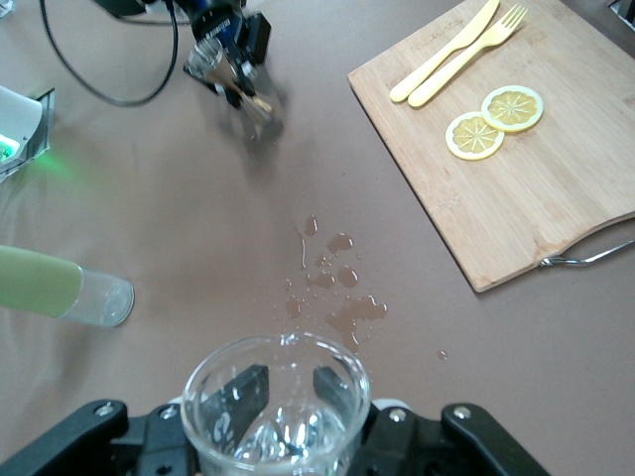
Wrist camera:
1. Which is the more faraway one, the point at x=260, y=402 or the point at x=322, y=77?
The point at x=322, y=77
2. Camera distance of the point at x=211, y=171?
Roughly 57.5 centimeters
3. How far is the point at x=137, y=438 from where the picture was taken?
Roughly 10.0 centimeters
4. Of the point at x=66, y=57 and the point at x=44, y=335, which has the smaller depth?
The point at x=44, y=335
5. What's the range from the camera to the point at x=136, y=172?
Roughly 65.0 centimeters
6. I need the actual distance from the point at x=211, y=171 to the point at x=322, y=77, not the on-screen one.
Roughly 21.2 centimeters
